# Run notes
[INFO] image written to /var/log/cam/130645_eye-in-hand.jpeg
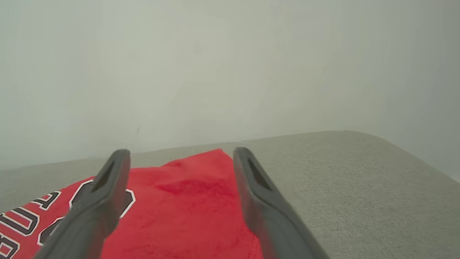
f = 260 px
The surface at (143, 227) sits 25 cm from the camera.
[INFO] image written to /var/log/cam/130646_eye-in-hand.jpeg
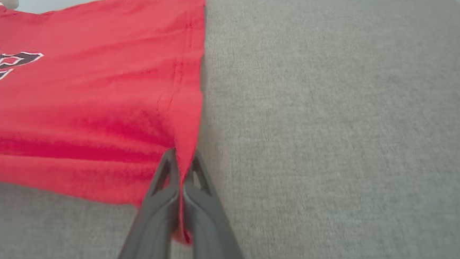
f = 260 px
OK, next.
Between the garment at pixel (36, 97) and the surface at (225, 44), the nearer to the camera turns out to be the garment at pixel (36, 97).
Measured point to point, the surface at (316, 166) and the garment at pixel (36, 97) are 20 cm apart.
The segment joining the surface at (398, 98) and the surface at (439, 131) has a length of 3 cm.
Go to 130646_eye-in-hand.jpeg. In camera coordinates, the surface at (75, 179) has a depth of 15 cm.
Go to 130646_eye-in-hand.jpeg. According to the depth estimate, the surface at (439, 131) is 17 cm from the camera.
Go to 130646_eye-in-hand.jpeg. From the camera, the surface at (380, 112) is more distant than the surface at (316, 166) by 3 cm.
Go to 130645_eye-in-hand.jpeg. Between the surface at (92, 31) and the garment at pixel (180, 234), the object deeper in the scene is the surface at (92, 31).
